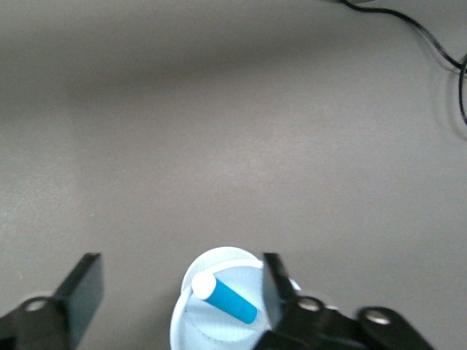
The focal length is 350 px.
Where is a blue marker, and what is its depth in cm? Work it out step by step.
Pixel: (209, 290)
Endpoints: (217, 307), (231, 288)
Size in the image = √((231 - 217)² + (307 - 288)²) = 24 px
Real size ≈ 1.5 cm
Depth = focal length × real size / size in the image = 350 × 1.5 / 24 = 21.9 cm
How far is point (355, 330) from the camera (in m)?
0.104
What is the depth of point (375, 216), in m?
0.325
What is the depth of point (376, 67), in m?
0.356
